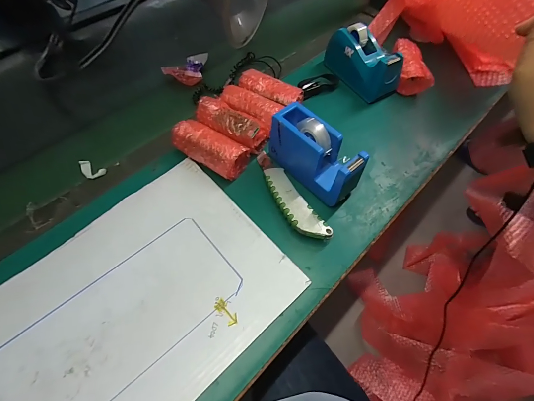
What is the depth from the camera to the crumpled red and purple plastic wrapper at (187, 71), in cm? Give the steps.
Opposite edges: (161, 71), (208, 53)
Actual span parallel to the image plane ≈ 8.9 cm
Apparent span = √((208 − 161)² + (71 − 53)²) = 50 px
Focal length ≈ 280 px
Distance = focal length × actual span / apparent span = 280 × 8.9 / 50 = 49.8 cm
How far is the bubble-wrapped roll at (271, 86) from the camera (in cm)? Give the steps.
Opposite edges: (240, 74), (302, 100)
Actual span parallel to the image plane ≈ 11.0 cm
Apparent span = √((302 − 240)² + (100 − 74)²) = 67 px
Distance = focal length × actual span / apparent span = 280 × 11.0 / 67 = 46.0 cm
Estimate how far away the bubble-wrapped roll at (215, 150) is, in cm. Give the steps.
Opposite edges: (174, 126), (245, 168)
Actual span parallel to the image plane ≈ 11.7 cm
Apparent span = √((245 − 174)² + (168 − 126)²) = 82 px
Distance = focal length × actual span / apparent span = 280 × 11.7 / 82 = 40.0 cm
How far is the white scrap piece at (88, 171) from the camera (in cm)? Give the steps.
Opposite edges: (78, 162), (105, 174)
Actual span parallel to the image plane ≈ 4.3 cm
Apparent span = √((105 − 78)² + (174 − 162)²) = 30 px
Distance = focal length × actual span / apparent span = 280 × 4.3 / 30 = 40.1 cm
